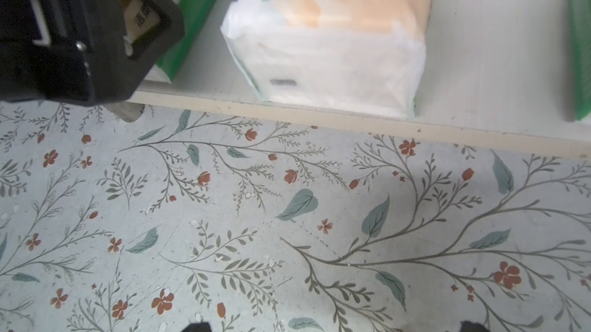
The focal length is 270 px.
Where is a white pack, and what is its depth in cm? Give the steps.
Pixel: (326, 20)
Endpoints: (226, 13), (424, 37)
Span in pixels = sqrt((424 - 226)**2 + (37 - 13)**2) = 199 px
Real span ~ 8.3 cm
Distance = focal length * real span / span in pixels = 270 * 8.3 / 199 = 11.3 cm
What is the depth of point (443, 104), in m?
0.148
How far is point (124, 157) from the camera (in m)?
0.254
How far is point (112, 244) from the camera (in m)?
0.226
